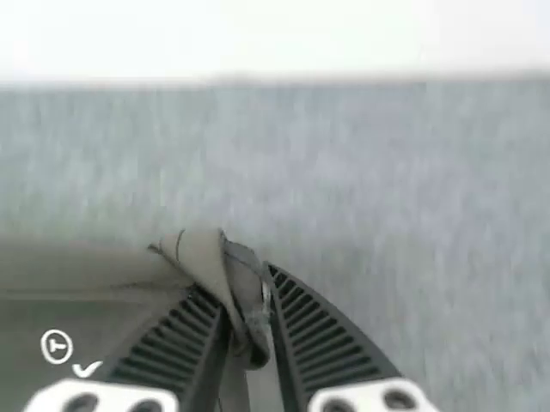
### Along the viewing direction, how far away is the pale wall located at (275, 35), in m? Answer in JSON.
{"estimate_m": 0.384}

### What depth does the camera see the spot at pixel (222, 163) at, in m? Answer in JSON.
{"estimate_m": 0.352}

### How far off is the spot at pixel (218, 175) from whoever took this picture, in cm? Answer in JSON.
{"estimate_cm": 34.4}

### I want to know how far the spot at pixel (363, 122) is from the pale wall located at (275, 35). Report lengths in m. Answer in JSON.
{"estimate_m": 0.123}

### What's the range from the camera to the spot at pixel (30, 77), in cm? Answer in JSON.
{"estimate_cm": 37.5}

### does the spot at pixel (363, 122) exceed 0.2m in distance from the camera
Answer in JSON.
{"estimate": true}

